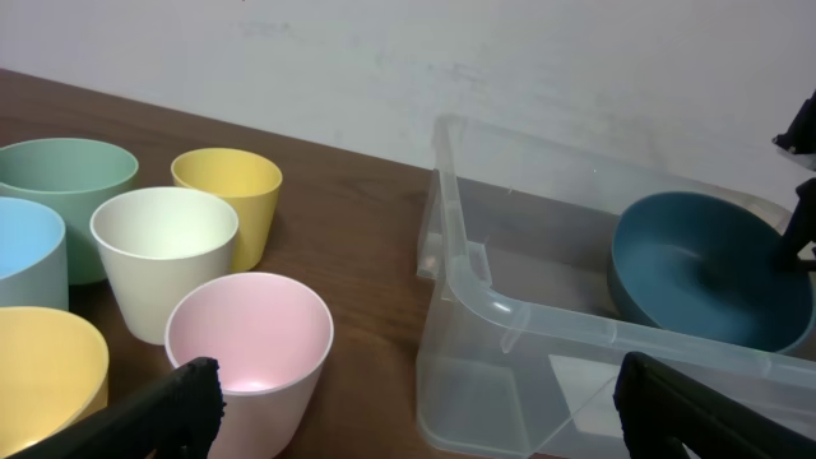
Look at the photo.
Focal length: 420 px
**Want the pink cup at x=250, y=320 farther from the image centre? Push it from which side, right or left?**
Right.

**Is the pink cup at x=250, y=320 in the direction the gripper goes when it moves left in the camera image?**
Yes.

**If the image were rotated by four quarter turns, would the blue bowl at x=698, y=286 sit on the left or right?**
Right.

